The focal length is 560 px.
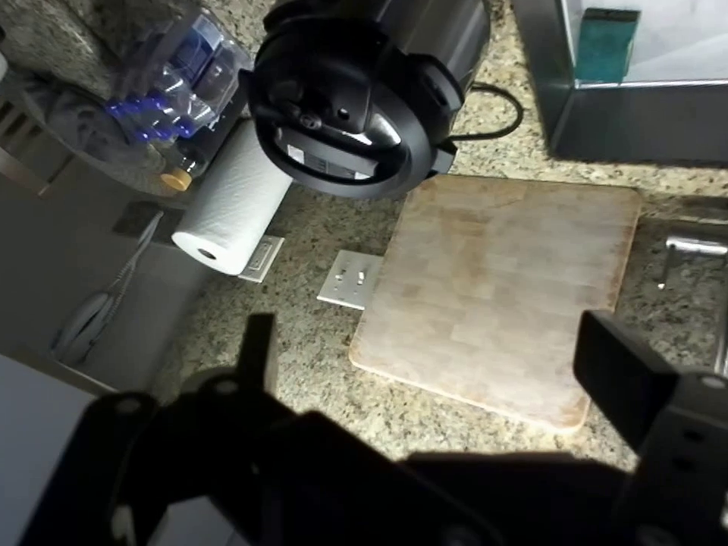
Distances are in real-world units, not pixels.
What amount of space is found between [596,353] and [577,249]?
2.362 ft

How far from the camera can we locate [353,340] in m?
0.933

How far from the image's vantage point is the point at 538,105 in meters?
0.739

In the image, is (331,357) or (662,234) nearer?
(662,234)

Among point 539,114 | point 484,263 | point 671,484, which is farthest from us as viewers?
point 484,263

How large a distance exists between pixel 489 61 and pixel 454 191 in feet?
0.958

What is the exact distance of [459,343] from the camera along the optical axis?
845 millimetres

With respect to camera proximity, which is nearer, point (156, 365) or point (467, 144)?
point (467, 144)

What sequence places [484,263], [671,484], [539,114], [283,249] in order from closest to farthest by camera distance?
[671,484], [539,114], [484,263], [283,249]

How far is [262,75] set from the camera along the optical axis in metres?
0.513

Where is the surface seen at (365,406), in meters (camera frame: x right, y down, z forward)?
(0.002, 0.217, 0.909)

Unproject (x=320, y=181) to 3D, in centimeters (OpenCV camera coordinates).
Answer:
(-4.7, -9.8, 59.7)

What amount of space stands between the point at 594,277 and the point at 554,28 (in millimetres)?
335

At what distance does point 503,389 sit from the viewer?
30.94 inches

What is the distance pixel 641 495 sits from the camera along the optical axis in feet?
0.260

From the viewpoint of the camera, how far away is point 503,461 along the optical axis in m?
0.097

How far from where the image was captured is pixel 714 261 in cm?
79.3

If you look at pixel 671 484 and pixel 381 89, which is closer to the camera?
pixel 671 484

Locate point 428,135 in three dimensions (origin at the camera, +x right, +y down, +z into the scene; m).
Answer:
(0.059, -0.126, 0.516)

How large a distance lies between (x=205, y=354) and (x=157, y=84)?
1.935 ft

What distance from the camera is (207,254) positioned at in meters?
0.996

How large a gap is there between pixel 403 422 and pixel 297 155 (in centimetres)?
48.0

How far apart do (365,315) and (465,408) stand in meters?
0.224
